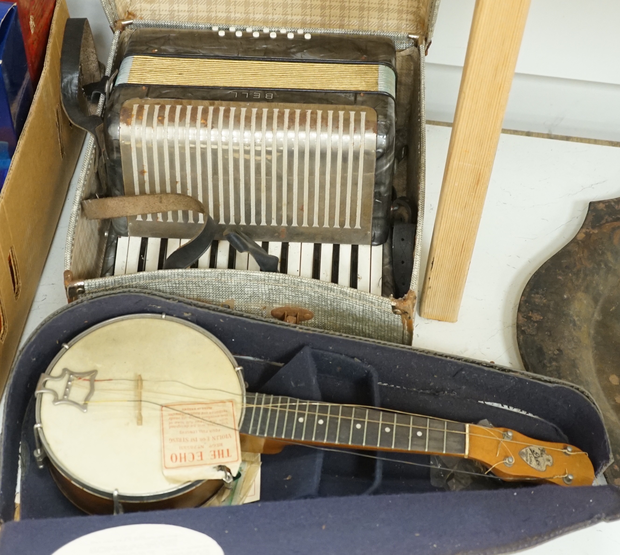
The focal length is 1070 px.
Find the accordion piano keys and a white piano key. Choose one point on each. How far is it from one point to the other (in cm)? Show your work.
Accordion piano keys: pixel (289, 255), depth: about 114.7 cm
White piano key: pixel (376, 269), depth: about 113.6 cm
Gap in the image plane: about 9.4 cm
Depth gap = 114.7 - 113.6 = 1.1 cm
Total distance = sqrt(gap in the image plane^2 + depth gap^2) = sqrt(9.4^2 + 1.1^2) = 9.5 cm
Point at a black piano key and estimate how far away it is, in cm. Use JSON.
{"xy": [335, 263], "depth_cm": 114.1}
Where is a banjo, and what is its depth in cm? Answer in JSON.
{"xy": [207, 414], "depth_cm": 97.8}
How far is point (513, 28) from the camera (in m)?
0.893
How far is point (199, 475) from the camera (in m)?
0.949
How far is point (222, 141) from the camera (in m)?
1.087
